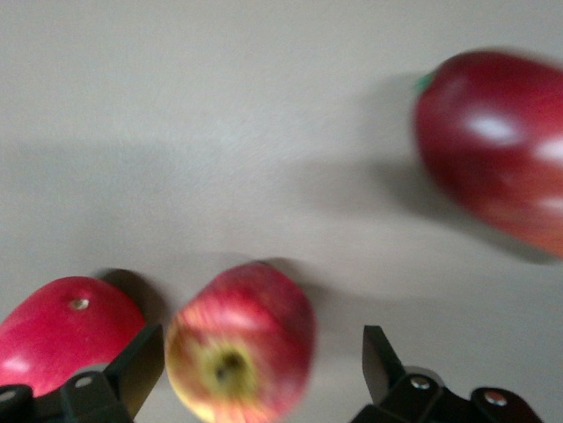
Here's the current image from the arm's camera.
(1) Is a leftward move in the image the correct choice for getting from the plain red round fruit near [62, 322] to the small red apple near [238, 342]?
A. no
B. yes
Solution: A
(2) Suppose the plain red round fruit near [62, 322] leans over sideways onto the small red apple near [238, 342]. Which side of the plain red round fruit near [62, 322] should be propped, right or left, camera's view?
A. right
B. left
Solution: A
